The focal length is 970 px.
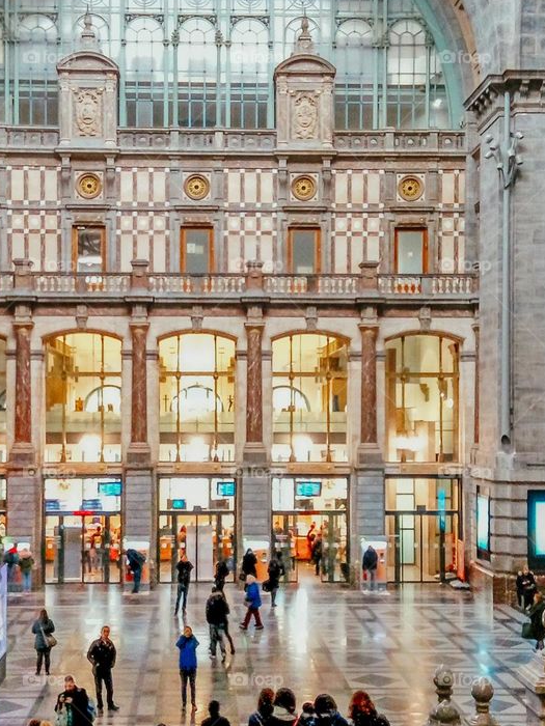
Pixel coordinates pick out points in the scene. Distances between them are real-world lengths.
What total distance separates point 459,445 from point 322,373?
4899 mm

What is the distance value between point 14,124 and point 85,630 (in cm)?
1713

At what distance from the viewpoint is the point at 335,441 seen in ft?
102

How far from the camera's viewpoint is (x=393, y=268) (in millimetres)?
32056

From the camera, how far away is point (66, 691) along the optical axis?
1157 centimetres

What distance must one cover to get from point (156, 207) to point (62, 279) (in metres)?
4.07

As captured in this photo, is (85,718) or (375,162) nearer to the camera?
(85,718)

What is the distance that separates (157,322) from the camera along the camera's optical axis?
99.0 feet

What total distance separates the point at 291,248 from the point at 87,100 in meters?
8.14

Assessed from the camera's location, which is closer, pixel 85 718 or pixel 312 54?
pixel 85 718

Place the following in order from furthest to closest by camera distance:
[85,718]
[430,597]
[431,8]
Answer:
[431,8]
[430,597]
[85,718]

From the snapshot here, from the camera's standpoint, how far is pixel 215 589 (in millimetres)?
21084

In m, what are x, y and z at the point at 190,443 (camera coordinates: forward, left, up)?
(30.72, 2.62, -2.58)

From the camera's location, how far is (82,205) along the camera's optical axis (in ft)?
103

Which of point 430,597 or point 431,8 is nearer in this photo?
point 430,597

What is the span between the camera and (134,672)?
718 inches

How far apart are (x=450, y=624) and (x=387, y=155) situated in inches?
616

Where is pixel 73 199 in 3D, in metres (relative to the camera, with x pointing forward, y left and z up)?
(31.21, 6.42, 5.24)

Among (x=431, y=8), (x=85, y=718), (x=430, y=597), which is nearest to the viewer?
(x=85, y=718)

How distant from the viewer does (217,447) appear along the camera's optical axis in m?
30.8

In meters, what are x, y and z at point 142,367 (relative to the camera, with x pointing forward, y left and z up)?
(29.92, 4.03, -0.16)

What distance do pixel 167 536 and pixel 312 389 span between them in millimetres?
6597

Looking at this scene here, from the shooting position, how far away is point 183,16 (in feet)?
108
